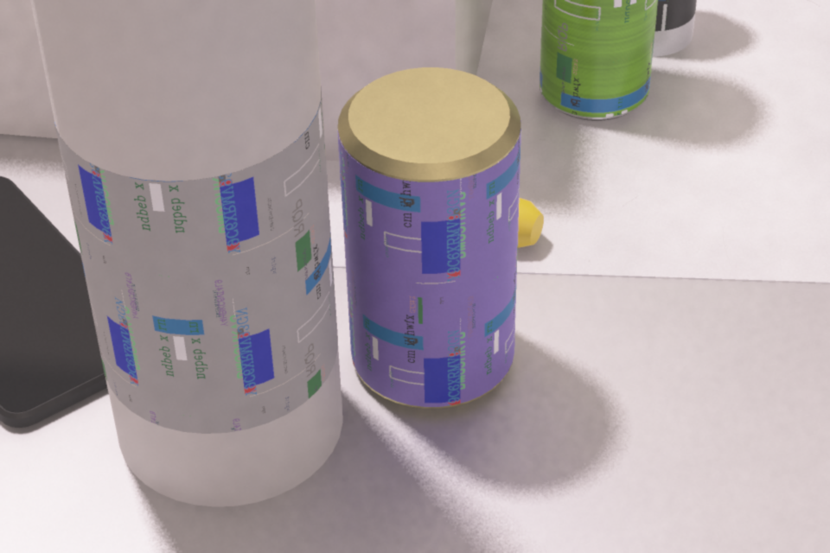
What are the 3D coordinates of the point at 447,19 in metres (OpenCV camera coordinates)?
(0.014, -0.110, 0.720)

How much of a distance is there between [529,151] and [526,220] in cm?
7.4

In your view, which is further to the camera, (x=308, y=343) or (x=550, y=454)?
(x=550, y=454)

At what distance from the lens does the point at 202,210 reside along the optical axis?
0.53 metres

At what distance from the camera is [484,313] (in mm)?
632

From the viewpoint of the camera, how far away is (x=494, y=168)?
58.9 cm

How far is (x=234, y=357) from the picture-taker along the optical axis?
57.7 cm

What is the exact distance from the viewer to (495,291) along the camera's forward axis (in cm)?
63.0

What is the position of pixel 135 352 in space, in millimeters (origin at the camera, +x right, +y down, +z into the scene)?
(-97, 26, 582)

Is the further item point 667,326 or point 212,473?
point 667,326

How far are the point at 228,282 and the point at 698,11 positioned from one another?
0.40 m

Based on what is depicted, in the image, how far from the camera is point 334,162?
780 millimetres

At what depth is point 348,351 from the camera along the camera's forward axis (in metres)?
0.69

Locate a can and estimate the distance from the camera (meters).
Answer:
[430,234], 0.598 meters

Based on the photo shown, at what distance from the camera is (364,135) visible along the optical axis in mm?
594

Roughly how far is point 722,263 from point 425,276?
170 millimetres

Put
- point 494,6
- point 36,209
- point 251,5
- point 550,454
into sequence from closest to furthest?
point 251,5 < point 550,454 < point 36,209 < point 494,6

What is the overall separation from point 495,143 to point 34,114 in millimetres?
290
